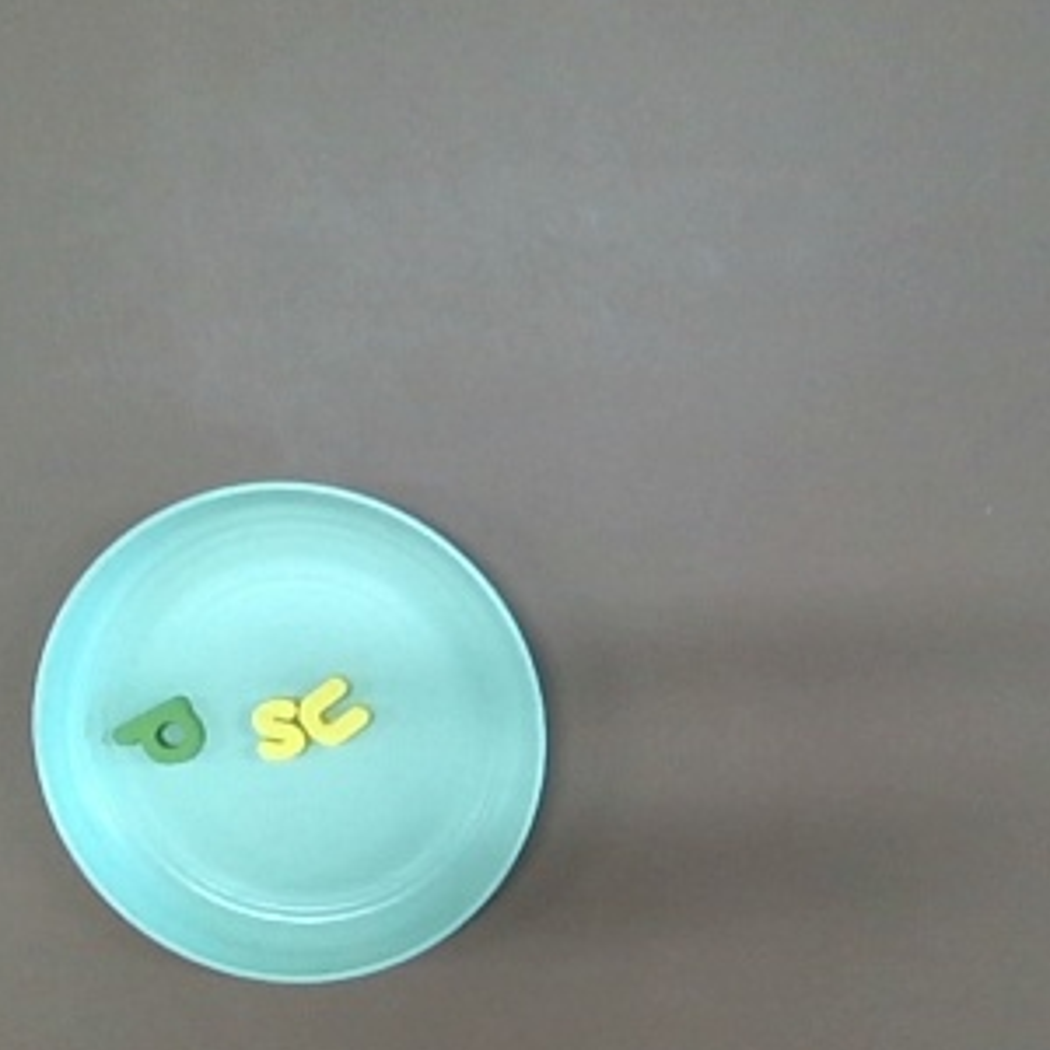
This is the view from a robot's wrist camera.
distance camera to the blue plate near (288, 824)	55.1cm.
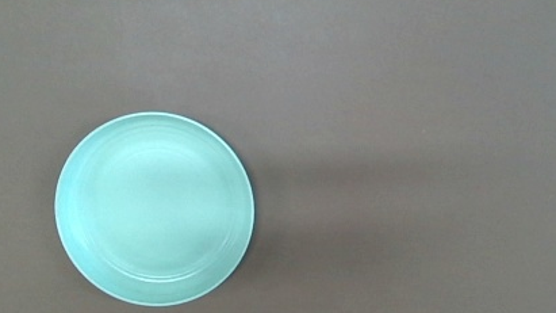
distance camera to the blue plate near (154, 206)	54.2cm.
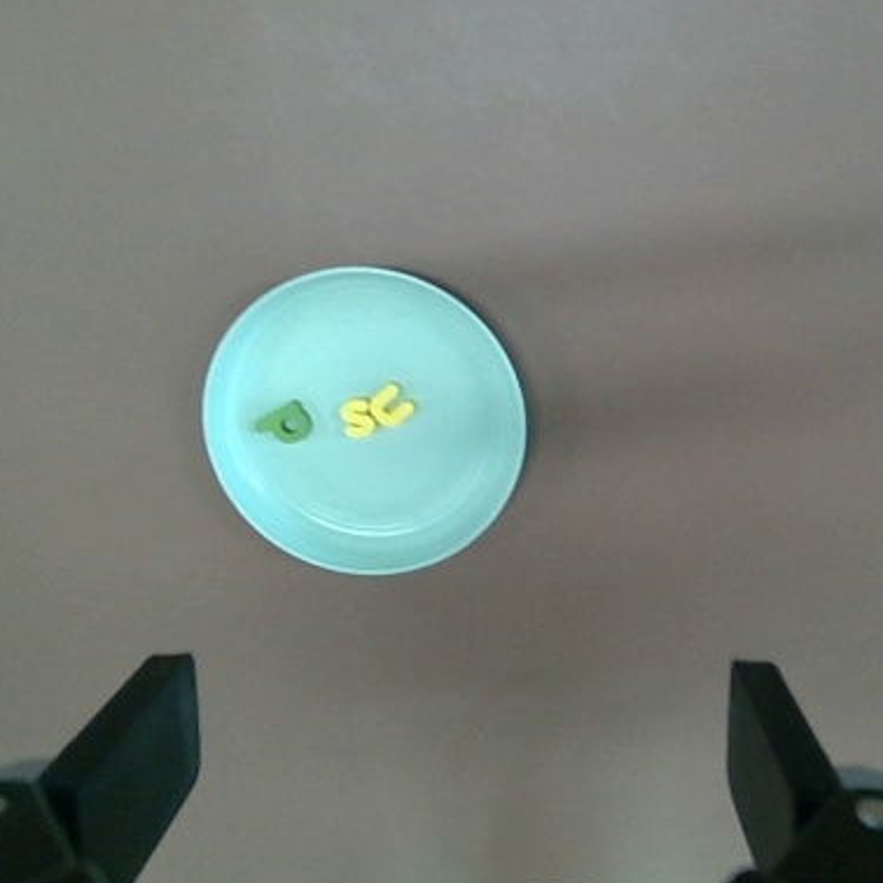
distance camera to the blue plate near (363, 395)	57.2cm.
